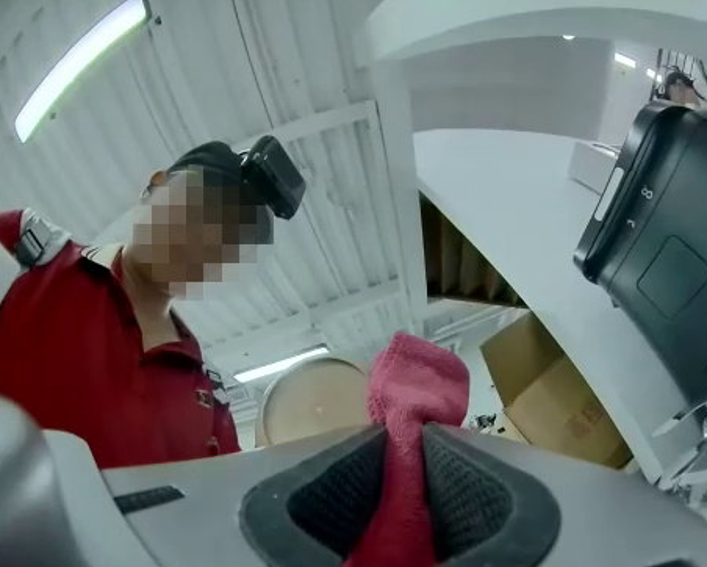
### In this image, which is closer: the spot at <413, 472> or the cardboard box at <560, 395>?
The spot at <413, 472>.

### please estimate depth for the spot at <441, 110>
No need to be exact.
2253 mm.

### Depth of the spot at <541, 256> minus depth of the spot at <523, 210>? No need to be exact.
-253 mm.

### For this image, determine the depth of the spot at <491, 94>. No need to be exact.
2086 mm.

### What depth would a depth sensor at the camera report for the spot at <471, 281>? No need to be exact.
2439 mm.

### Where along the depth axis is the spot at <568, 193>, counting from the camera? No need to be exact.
1072 mm.

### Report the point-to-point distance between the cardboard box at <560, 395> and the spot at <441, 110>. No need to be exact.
2918 mm.

